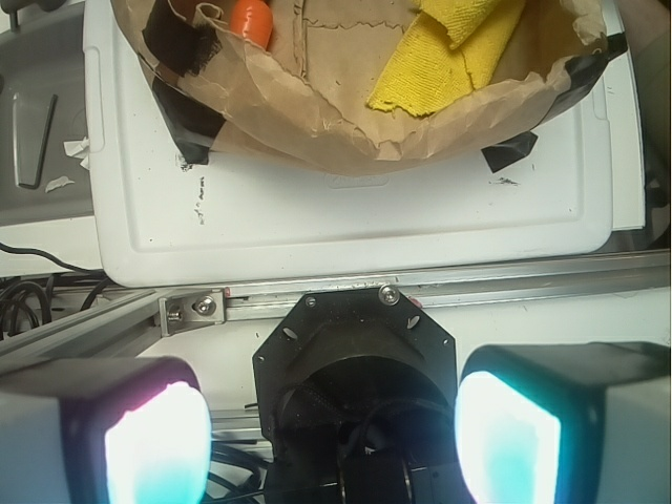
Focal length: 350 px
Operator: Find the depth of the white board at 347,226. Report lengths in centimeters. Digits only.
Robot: 25.6
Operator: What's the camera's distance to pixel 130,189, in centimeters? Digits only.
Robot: 25.8
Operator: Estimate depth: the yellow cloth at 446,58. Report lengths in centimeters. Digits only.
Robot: 22.9
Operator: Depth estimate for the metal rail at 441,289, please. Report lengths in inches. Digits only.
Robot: 10.0
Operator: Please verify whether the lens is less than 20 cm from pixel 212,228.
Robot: No.
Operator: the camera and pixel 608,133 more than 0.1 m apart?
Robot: Yes.
